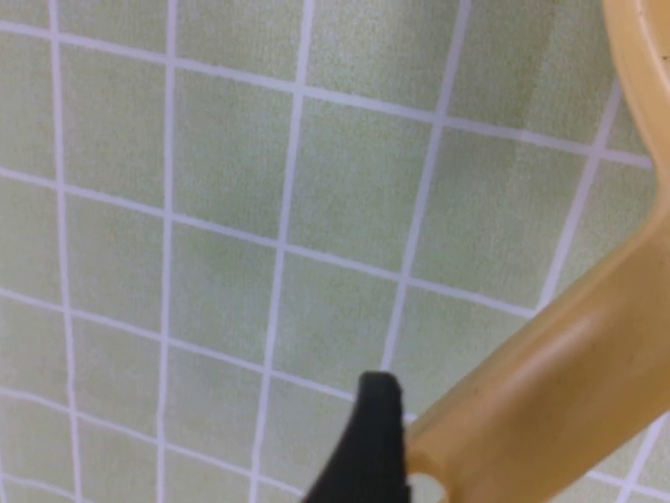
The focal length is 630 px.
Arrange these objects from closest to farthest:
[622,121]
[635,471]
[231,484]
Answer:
1. [622,121]
2. [635,471]
3. [231,484]

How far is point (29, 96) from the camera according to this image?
0.228 meters

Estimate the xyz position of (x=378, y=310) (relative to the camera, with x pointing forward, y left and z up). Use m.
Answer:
(0.220, -0.017, -0.018)

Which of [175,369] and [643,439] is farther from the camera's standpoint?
[175,369]

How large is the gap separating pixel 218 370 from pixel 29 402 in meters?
0.105

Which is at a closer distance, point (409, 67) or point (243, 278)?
point (409, 67)

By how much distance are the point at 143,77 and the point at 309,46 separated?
59 millimetres

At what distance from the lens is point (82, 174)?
0.769ft

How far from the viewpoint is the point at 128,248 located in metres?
0.241

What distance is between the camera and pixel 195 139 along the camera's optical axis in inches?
8.46

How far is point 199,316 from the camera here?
243mm

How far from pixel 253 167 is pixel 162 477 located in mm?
156

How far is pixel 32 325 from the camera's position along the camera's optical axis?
0.892 ft

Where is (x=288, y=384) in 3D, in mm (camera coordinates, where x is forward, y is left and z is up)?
(243, 16, -48)

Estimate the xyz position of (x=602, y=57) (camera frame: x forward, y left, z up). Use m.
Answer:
(0.165, -0.070, 0.052)

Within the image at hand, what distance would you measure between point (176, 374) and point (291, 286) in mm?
70

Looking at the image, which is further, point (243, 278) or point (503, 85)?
point (243, 278)

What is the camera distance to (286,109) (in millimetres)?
201

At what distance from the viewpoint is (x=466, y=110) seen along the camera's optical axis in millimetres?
185

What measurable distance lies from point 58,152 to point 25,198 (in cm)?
2.7

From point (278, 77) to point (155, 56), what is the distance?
4.3 centimetres

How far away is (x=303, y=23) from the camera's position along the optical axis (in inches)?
7.46

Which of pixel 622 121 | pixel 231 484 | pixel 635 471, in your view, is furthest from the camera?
pixel 231 484
